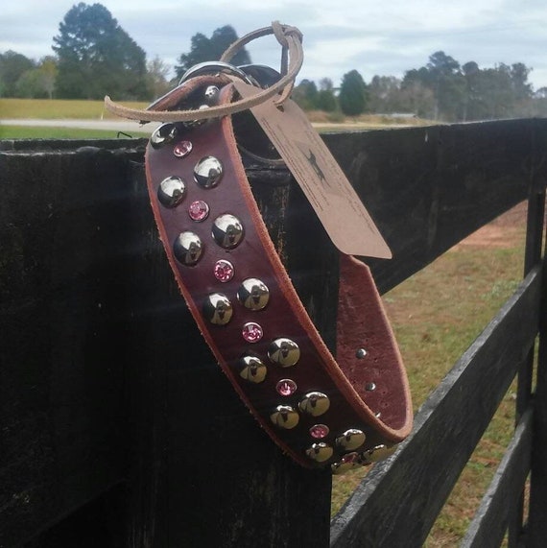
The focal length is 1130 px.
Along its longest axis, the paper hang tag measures 99 millimeters.
